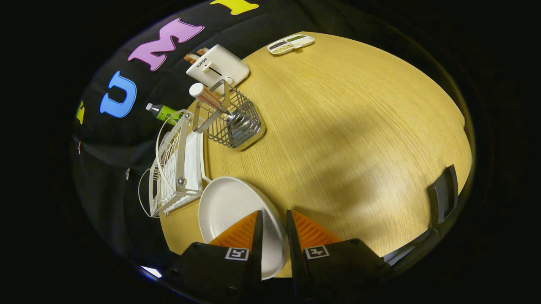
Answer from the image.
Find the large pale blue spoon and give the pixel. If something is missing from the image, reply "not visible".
not visible
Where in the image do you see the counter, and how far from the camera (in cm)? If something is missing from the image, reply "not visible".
(359, 126), 14 centimeters
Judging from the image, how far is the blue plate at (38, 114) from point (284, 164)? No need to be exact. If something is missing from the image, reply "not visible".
not visible
